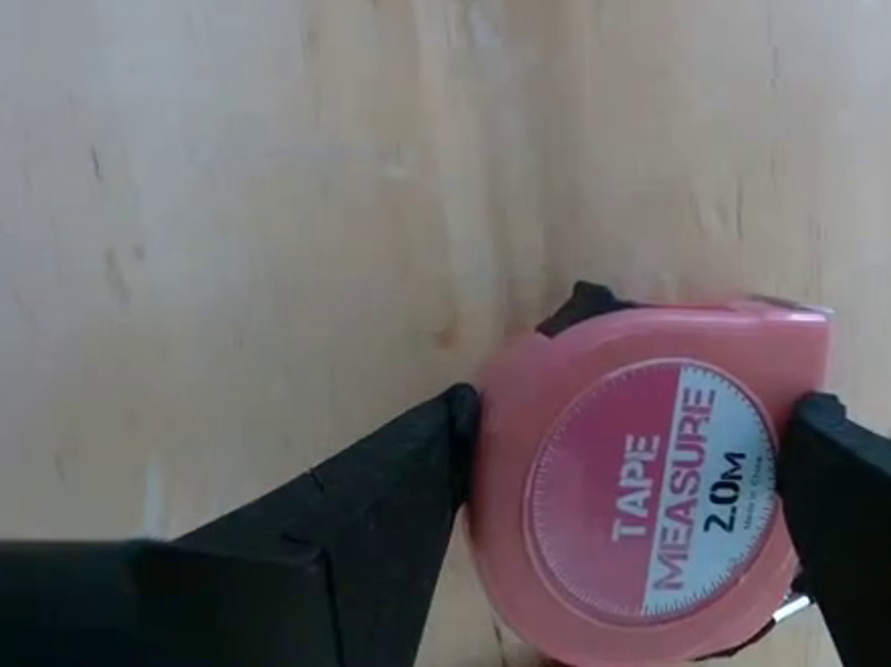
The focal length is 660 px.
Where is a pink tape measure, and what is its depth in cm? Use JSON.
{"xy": [629, 541], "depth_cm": 9.7}
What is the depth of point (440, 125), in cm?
9.4
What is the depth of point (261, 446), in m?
0.095
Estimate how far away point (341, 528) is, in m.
0.062
